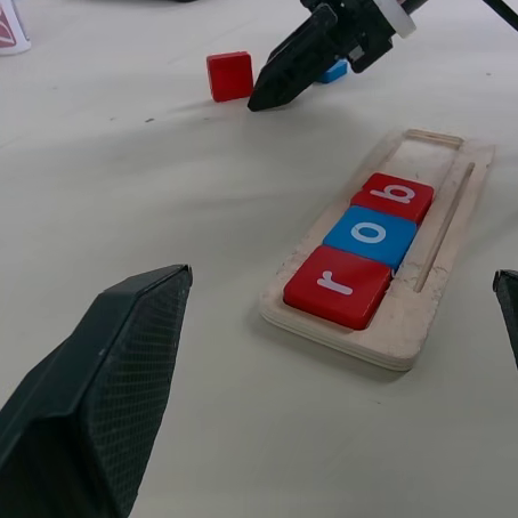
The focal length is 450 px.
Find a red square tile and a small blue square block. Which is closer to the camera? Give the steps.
Red square tile: pixel (339, 286), depth: about 17.7 cm
Small blue square block: pixel (366, 233), depth: about 20.2 cm
Comparison: 17.7 < 20.2
Answer: red square tile
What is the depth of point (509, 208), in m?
0.238
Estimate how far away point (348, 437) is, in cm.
14.0
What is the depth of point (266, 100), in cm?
31.4
